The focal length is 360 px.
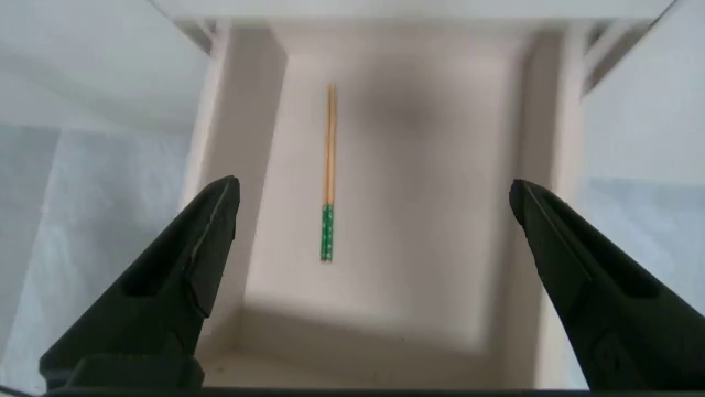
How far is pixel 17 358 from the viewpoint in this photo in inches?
35.04

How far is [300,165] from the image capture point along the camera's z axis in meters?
0.509

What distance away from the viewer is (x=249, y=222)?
0.471 m

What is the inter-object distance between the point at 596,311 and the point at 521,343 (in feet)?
1.081

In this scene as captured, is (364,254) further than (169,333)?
Yes

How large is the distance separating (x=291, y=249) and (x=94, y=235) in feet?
2.545

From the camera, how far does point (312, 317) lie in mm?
476

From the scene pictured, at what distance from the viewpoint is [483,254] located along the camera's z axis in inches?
17.35

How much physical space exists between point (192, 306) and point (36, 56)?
21.11 inches

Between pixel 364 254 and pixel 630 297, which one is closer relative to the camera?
pixel 630 297

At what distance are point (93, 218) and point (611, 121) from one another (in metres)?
1.182

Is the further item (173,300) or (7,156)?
(7,156)

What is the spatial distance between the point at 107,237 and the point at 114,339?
110.1cm

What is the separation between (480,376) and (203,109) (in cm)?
44.2

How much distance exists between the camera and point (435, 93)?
18.67 inches

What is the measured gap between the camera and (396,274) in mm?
463

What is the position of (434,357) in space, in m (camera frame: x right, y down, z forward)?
(0.102, 0.196, 0.441)

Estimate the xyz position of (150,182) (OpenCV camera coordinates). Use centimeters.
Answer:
(-55.7, -4.6, 98.4)

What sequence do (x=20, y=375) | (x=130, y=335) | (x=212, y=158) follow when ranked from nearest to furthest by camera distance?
(x=130, y=335)
(x=212, y=158)
(x=20, y=375)

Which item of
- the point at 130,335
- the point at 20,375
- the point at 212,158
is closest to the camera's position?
the point at 130,335

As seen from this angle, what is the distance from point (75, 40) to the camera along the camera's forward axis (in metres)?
0.386

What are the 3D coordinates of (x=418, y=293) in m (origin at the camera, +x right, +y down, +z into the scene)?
(0.083, 0.120, 0.454)

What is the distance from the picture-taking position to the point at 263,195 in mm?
504
